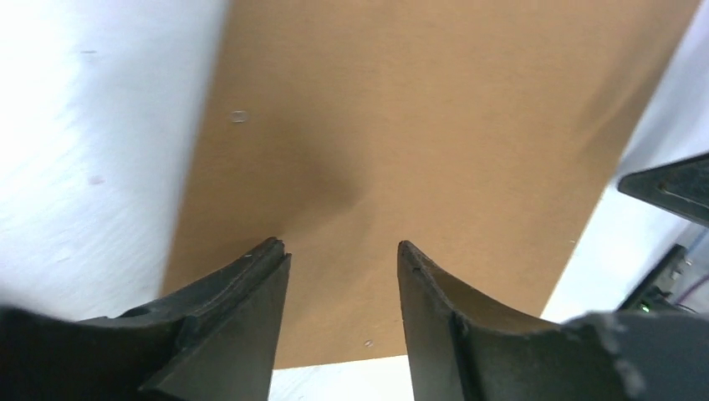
I'd like the distance from the camera to pixel (298, 139). [millimeters]
=> approximately 145 mm
Is pixel (560, 25) set back farther from the camera than pixel (44, 42)? Yes or no?
=> yes
Which object, pixel (479, 244) or pixel (177, 225), has more distance to the camera?
=> pixel (479, 244)
Measure how far pixel (177, 225) and pixel (560, 25) are from each other. [millimeters]
=> approximately 214 mm
